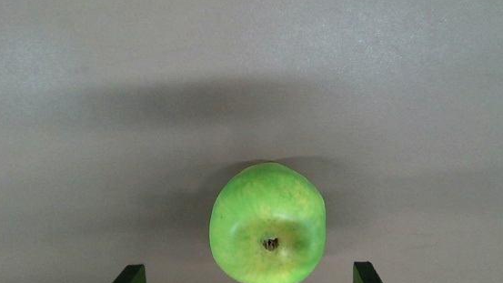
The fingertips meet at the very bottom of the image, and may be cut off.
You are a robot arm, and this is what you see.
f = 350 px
(1) how much further does the gripper need to advance to be level with the apple
a: 1.8 inches
b: 8.0 inches
c: 3.8 inches
d: 16.7 inches
Solution: a
(2) how far left-right is the apple relative to the hand
Solution: 0.3 inches right
(3) What up/down adjustment of the end effector, in its own frame, centers it on the apple?
Solution: 0.2 inches up
